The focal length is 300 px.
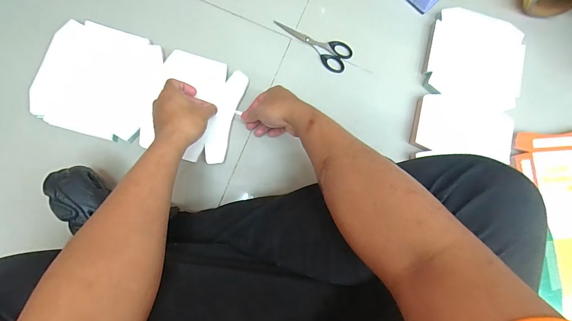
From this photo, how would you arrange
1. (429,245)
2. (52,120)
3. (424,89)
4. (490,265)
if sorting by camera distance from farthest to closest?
(424,89) > (52,120) > (429,245) > (490,265)

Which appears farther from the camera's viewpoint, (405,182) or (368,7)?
(368,7)

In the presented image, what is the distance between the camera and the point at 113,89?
50.0cm

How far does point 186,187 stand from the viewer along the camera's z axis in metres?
0.487

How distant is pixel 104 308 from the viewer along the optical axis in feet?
0.766

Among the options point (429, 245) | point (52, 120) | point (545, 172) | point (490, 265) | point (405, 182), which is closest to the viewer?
point (490, 265)

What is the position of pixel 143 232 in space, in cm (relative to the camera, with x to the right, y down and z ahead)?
(-13.7, 6.9, 28.6)

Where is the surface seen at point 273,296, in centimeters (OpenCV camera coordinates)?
(-1.5, 16.5, 36.2)

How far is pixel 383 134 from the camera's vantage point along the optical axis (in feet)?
1.797

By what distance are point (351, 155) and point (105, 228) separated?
0.245 m

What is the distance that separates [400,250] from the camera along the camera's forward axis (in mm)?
246

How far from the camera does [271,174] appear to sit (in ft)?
1.704

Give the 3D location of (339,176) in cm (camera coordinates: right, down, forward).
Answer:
(5.4, 1.7, 30.1)

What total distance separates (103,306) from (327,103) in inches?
17.57

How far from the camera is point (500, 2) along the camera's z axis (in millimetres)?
647

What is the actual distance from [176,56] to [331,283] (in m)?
0.442

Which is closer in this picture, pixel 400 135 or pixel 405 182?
pixel 405 182

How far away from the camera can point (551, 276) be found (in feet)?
1.662

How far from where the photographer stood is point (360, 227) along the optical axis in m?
0.275

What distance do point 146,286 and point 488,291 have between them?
26.7cm

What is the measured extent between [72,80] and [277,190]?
0.388 metres

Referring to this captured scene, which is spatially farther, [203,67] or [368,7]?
[368,7]

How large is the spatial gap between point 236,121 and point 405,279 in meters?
0.375
